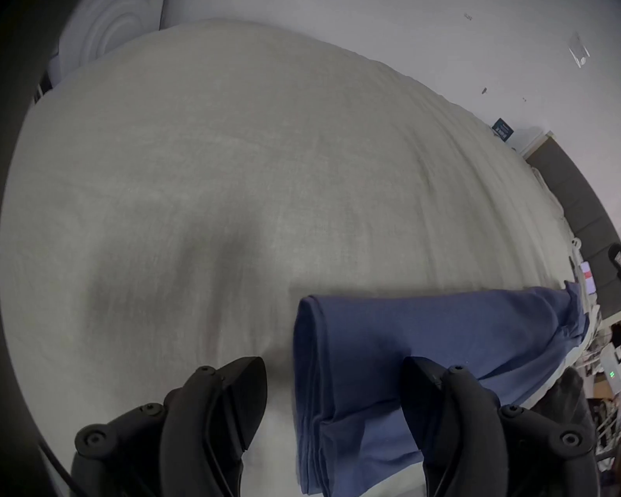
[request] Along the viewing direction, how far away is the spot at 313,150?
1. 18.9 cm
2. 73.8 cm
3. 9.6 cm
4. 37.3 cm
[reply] 1.
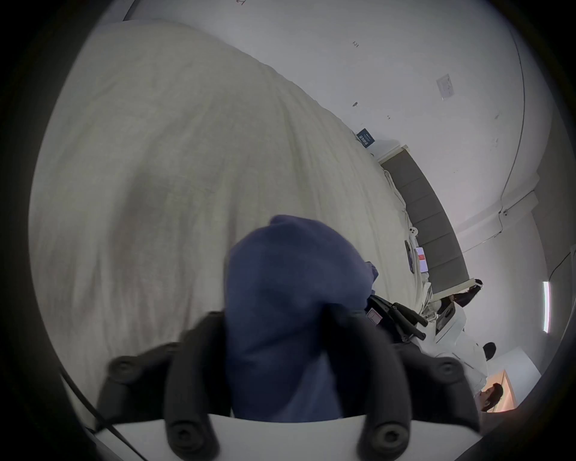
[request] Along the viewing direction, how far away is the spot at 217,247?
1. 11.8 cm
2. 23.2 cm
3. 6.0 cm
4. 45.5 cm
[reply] 1.
